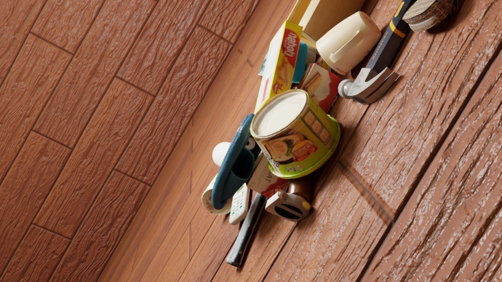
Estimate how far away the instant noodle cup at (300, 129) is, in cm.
86.3
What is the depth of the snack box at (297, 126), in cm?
97.2
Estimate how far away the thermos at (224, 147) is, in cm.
123.8
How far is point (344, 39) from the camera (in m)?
0.883
